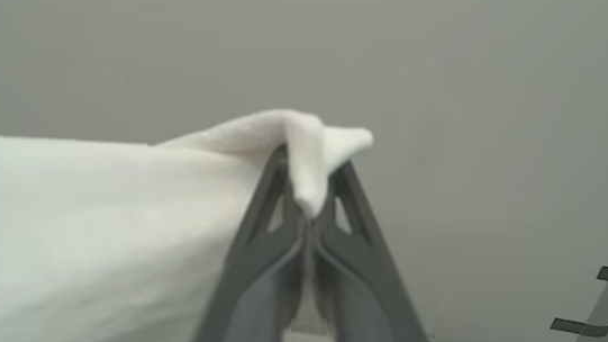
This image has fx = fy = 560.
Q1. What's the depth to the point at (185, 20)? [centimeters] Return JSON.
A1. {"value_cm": 52.5}

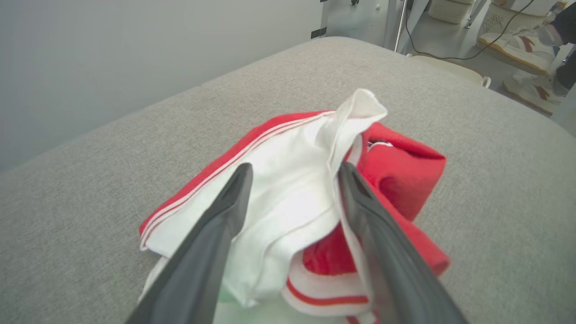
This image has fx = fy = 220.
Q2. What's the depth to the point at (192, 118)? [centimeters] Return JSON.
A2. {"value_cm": 25.6}

